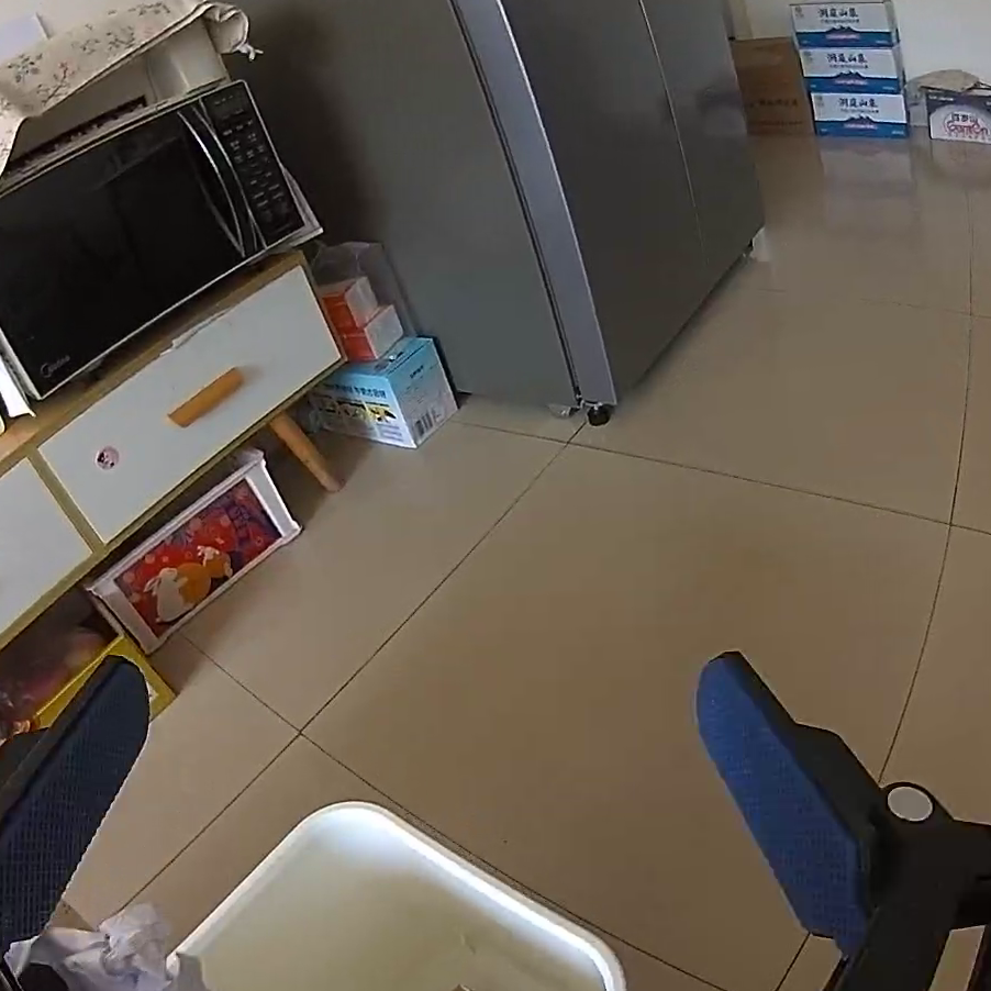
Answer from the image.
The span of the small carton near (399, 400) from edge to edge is 164 mm.
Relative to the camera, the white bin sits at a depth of 397 mm.
